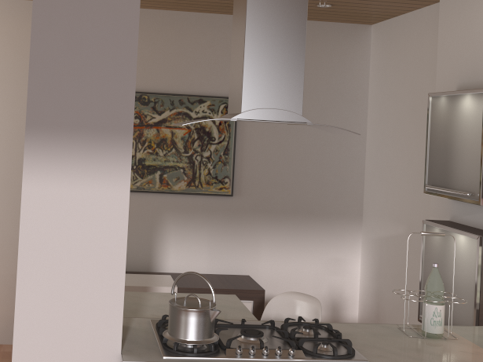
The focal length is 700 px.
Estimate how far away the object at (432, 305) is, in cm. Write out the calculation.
Endpoints: (436, 263), (431, 337)
Physical size ≈ 32.7 cm
Size in the image = √((436 − 431)² + (337 − 263)²) = 74 px
Depth = focal length × physical size / size in the image = 700 × 32.7 / 74 = 309.3 cm
